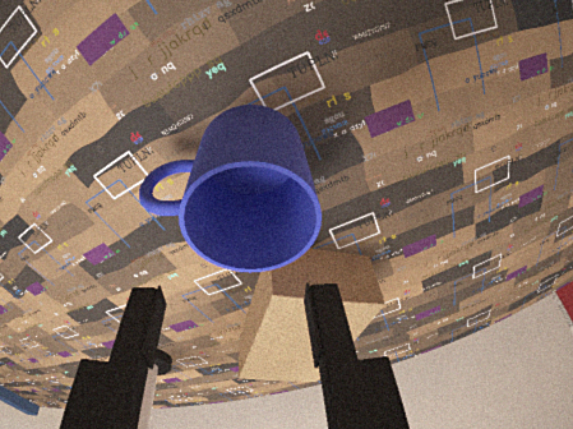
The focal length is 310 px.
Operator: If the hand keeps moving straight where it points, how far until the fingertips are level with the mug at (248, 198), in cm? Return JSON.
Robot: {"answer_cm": 14.0}
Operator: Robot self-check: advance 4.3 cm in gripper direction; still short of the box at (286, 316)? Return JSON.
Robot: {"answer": true}
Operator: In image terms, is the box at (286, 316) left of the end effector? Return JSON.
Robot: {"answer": false}
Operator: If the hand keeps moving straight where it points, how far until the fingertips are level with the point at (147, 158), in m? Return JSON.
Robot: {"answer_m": 0.149}
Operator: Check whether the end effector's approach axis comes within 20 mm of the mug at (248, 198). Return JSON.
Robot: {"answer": false}
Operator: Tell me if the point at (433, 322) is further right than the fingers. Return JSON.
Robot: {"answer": true}
